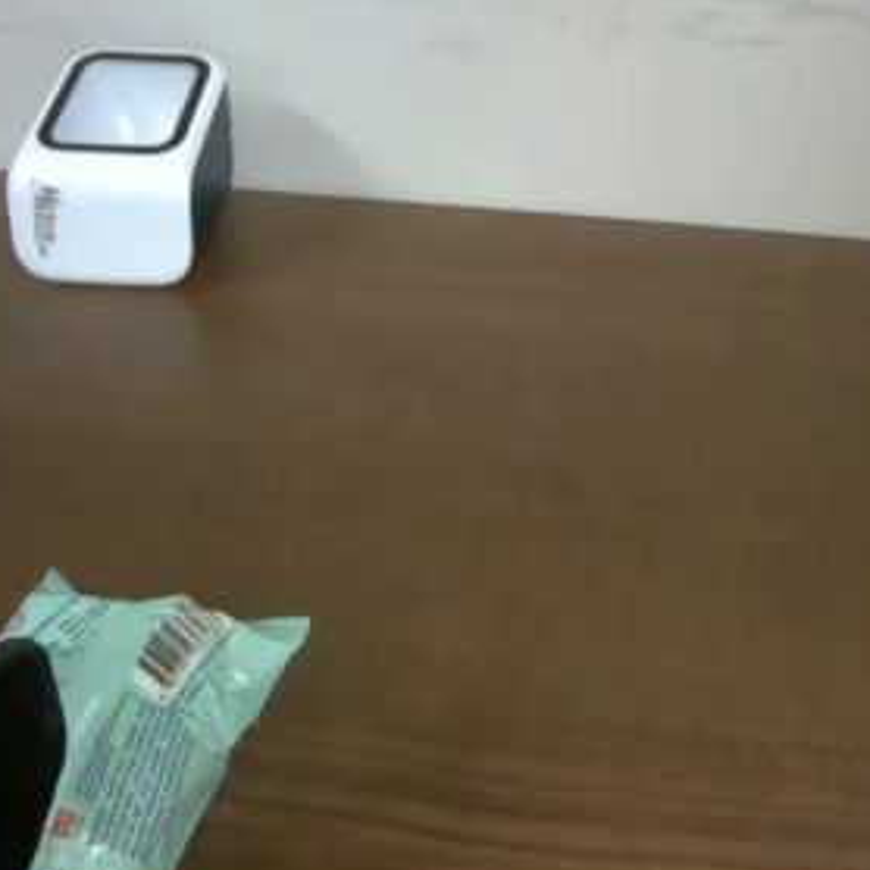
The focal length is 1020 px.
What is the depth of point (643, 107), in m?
0.604
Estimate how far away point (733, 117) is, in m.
0.603
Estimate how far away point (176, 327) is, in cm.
49.2
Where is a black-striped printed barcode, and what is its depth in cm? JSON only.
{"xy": [179, 643], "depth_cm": 26.6}
